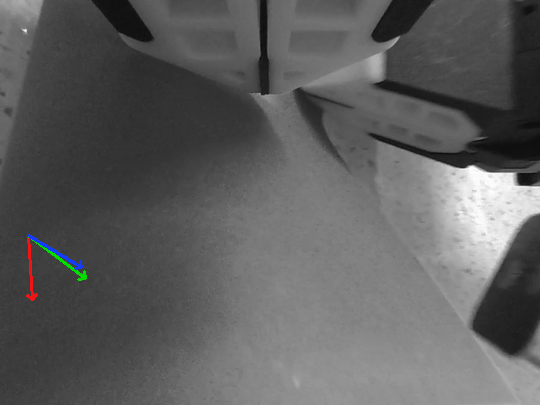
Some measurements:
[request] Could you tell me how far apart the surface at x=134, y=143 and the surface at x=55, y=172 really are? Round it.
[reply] 0.02 metres.
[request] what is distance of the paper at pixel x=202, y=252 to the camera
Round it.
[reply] 0.09 metres.
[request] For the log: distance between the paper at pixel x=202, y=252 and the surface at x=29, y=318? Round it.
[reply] 0.04 metres.
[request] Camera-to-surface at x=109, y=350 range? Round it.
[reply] 0.07 metres.
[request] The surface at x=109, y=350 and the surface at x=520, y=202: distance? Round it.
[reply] 0.28 metres.
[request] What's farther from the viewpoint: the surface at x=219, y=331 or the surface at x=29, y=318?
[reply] The surface at x=219, y=331.
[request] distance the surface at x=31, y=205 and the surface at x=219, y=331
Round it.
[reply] 0.05 metres.
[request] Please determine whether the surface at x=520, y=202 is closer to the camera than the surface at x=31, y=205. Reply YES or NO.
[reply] NO.
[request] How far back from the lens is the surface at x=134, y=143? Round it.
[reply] 0.08 metres.
